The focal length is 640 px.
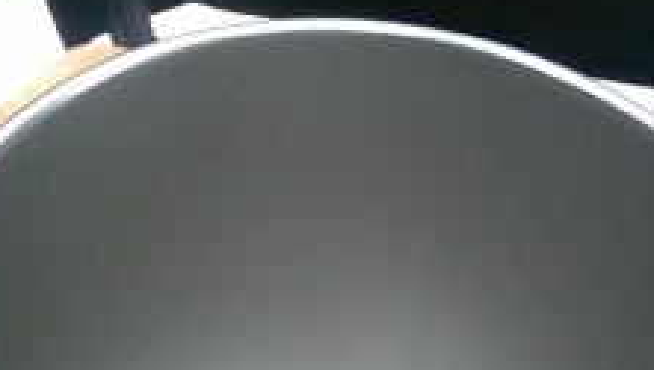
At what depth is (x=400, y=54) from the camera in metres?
0.089

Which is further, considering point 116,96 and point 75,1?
point 75,1

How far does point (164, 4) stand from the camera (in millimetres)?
1526

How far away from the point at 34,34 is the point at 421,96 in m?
1.990

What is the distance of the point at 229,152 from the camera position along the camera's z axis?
9.1 centimetres

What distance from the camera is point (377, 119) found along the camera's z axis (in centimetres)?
9.2

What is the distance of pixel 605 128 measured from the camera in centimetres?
8.1

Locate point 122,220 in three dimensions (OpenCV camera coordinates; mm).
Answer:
(-28, 5, 85)

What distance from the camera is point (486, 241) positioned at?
0.093m

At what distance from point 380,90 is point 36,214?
0.157 ft

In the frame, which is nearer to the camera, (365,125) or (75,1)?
(365,125)

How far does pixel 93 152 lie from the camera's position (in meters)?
0.078

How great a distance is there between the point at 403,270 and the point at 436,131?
2.3 centimetres

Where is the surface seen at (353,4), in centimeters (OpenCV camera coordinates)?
(4.9, -36.5, 134.0)

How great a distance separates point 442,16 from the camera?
48.24 inches

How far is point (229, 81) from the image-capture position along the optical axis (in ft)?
0.283

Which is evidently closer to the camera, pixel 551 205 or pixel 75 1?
pixel 551 205

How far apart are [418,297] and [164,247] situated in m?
0.040

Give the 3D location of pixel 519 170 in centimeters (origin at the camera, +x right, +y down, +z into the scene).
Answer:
(2.5, -0.2, 8.9)

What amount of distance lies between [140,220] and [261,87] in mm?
25
